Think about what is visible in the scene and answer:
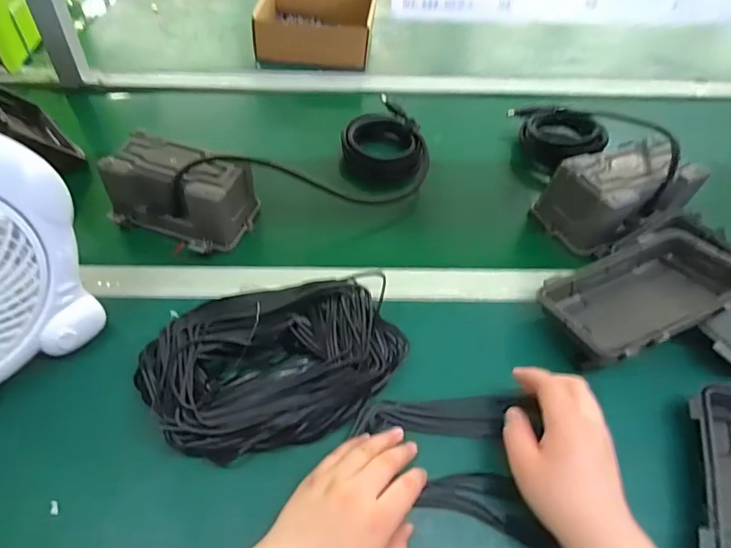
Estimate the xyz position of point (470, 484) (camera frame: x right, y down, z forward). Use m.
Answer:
(0.083, 0.175, 0.378)

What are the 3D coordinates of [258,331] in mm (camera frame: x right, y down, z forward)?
(-103, 54, 405)

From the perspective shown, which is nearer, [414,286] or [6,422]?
[6,422]

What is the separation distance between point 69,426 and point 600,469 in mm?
429

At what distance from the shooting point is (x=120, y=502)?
33.7cm

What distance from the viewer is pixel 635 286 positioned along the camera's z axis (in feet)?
1.66

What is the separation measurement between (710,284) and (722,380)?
92 millimetres

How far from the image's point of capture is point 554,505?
13.28 inches

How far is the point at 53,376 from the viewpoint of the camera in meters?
0.38

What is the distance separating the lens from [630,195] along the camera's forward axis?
1.750 feet

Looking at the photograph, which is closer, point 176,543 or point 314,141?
point 176,543

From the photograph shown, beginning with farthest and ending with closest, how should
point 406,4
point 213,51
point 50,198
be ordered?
point 213,51 > point 50,198 > point 406,4

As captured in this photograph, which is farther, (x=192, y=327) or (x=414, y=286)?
(x=414, y=286)

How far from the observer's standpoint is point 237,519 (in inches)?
13.60

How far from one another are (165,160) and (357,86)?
18.26 inches

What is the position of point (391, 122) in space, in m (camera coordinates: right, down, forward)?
(0.034, -0.234, 0.688)

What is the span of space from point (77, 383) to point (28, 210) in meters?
0.17

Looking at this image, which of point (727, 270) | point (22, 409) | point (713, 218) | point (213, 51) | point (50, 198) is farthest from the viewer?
point (713, 218)

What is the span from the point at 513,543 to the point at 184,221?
18.00 inches

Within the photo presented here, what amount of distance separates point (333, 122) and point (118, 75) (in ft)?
1.29

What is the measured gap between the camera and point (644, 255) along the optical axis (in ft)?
1.72

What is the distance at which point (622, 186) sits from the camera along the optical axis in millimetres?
529

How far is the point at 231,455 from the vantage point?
1.179 feet
